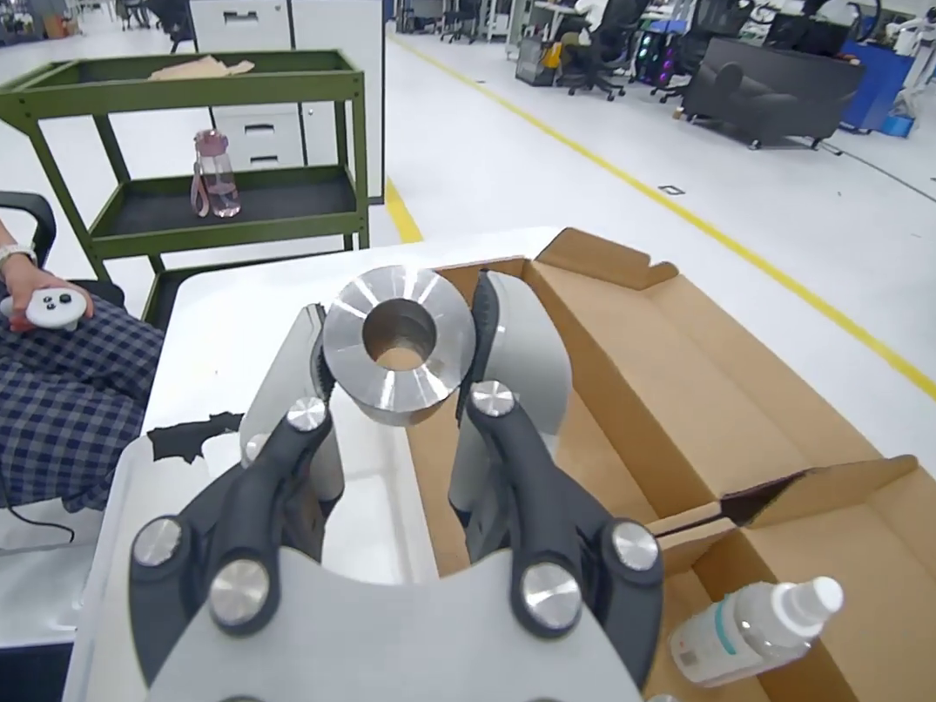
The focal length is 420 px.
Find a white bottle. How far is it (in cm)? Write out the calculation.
Location: (763, 625)
Opposite edges: (745, 587), (772, 668)
Span in the image = √((772 - 745)² + (668 - 587)²) = 85 px
Physical span ≈ 4.3 cm
Depth = focal length × physical span / span in the image = 420 × 4.3 / 85 = 21.2 cm
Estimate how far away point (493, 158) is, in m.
2.612
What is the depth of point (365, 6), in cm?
168.7
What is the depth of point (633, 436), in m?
0.358
